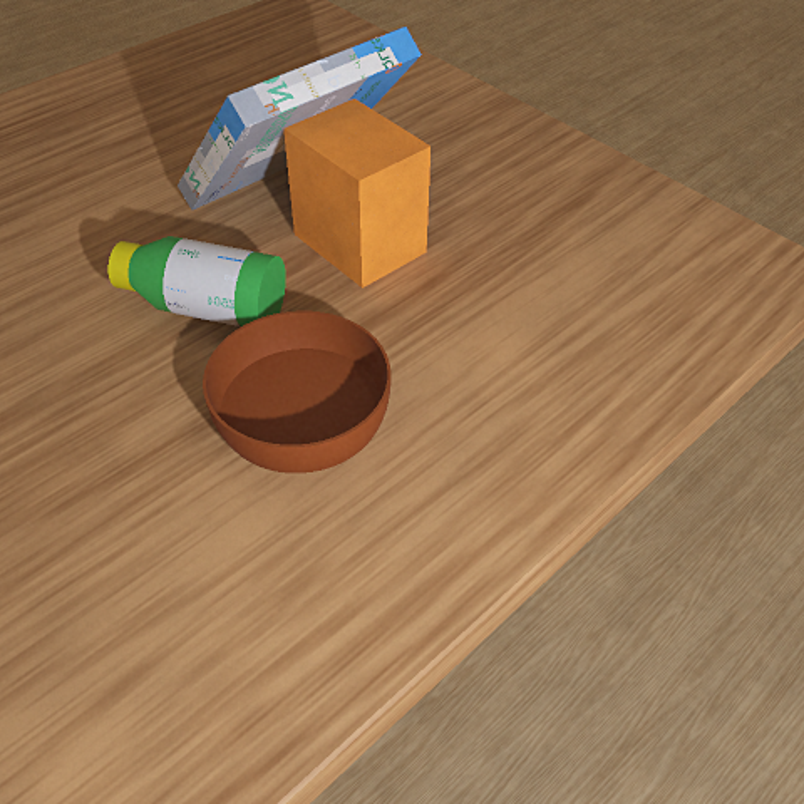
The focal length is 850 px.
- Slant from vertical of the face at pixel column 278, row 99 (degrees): 50 deg
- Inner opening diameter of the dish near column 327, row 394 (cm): 10.1 centimetres
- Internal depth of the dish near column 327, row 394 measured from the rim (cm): 2.6 centimetres
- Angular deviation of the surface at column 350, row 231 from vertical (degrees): 0 deg
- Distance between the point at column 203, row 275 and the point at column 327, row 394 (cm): 10.4 centimetres
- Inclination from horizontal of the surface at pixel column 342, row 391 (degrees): 0 deg
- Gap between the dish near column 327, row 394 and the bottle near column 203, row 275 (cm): 0.6 centimetres
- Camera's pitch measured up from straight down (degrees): 41 deg
